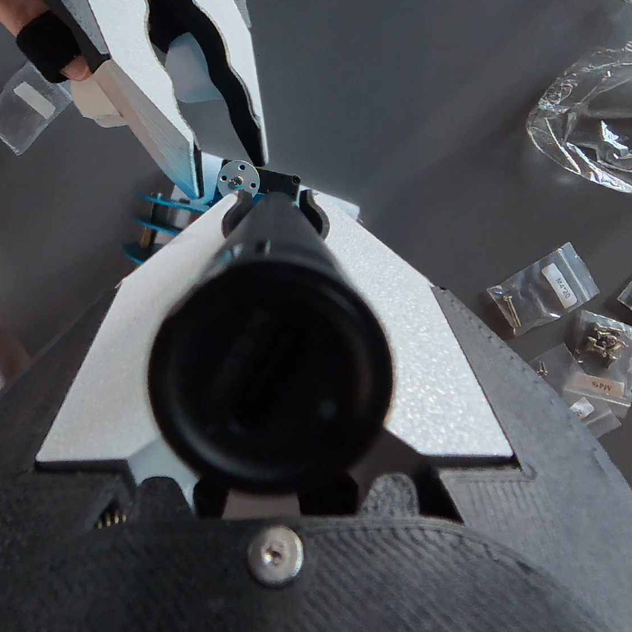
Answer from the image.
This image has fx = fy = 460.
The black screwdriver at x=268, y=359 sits 6 centimeters from the camera.
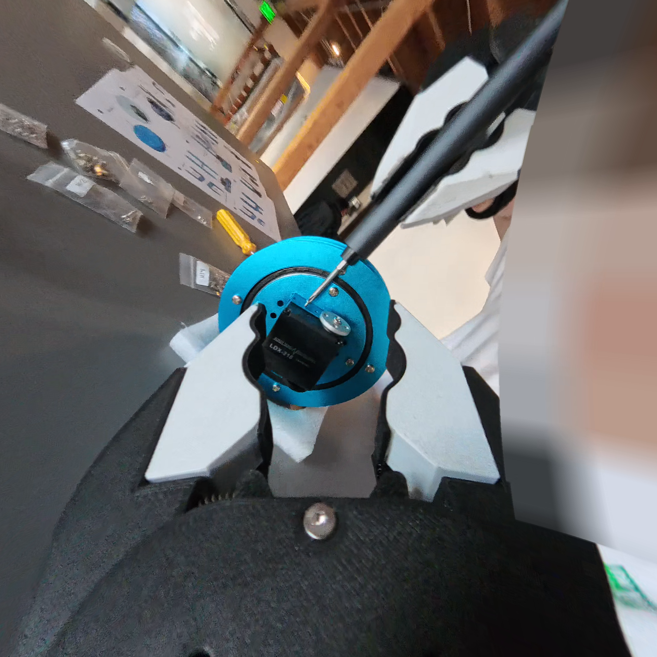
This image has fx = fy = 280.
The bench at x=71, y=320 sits 14 centimeters from the camera.
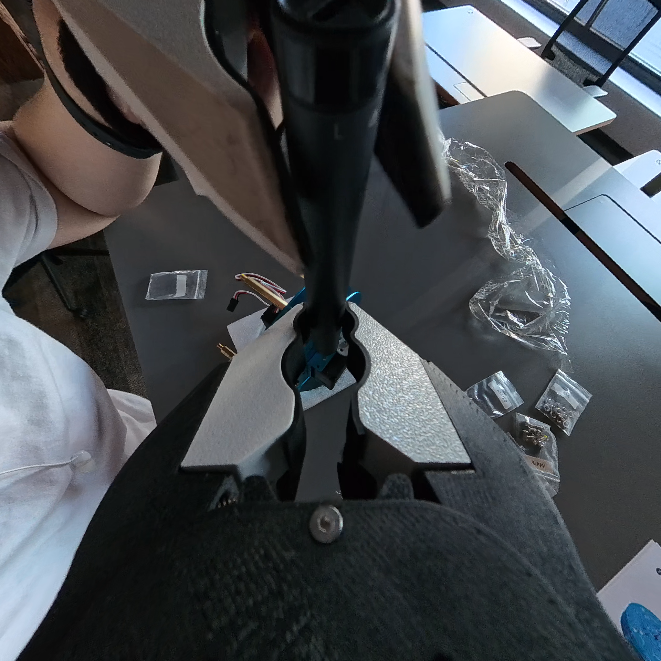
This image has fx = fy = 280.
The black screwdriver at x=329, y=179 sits 5 centimeters from the camera.
